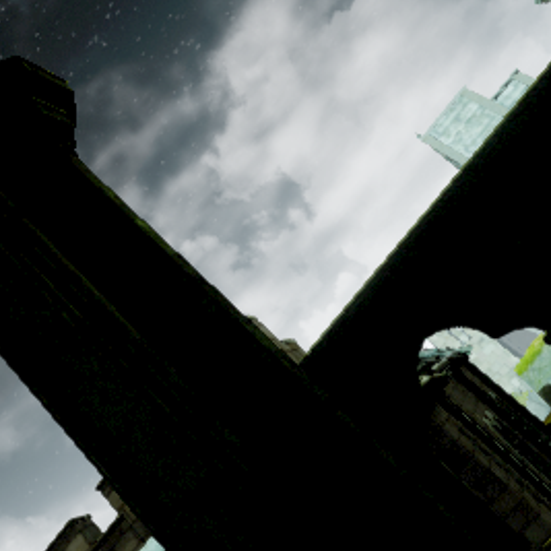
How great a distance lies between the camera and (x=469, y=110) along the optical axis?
54.7 metres

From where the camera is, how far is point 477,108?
54.3 metres

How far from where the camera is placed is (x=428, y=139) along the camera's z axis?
56.0 m

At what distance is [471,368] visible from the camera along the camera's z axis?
20091 mm

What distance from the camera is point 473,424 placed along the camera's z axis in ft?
42.1
